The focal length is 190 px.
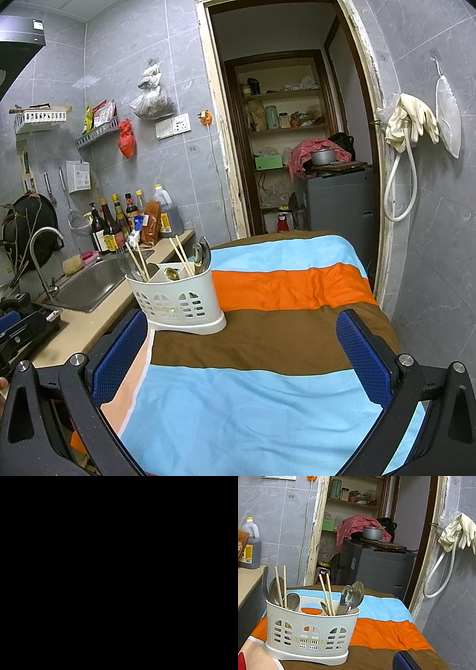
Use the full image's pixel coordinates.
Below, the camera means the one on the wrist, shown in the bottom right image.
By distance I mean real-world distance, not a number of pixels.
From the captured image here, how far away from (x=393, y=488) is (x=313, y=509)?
1.535 metres

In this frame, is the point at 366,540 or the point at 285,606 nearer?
the point at 285,606

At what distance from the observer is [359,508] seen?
89.96 inches

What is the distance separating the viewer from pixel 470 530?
0.870 meters

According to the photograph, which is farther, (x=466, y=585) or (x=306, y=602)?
(x=466, y=585)

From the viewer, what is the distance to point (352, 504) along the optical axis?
2177mm

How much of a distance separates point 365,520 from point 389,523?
0.882 feet

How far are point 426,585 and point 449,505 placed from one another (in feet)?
1.770

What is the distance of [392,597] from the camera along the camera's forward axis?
820mm

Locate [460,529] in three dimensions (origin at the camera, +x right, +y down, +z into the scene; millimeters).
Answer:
(580, -249, 932)

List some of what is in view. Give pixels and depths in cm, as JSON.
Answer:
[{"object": "white slotted utensil caddy", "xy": [312, 630], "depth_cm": 33.9}, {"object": "hose", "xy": [452, 562], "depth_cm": 101.8}, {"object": "doorway", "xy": [379, 520], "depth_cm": 211.2}]

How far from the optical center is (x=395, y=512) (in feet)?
6.871

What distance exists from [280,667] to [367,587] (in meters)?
1.206

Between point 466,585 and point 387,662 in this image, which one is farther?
point 466,585

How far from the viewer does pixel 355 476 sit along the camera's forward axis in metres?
2.158

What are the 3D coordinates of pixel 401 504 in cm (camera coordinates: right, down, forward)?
(50.4, -74.2, 195.9)

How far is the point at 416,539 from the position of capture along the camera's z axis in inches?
63.67

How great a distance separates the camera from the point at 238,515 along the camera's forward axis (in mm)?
813
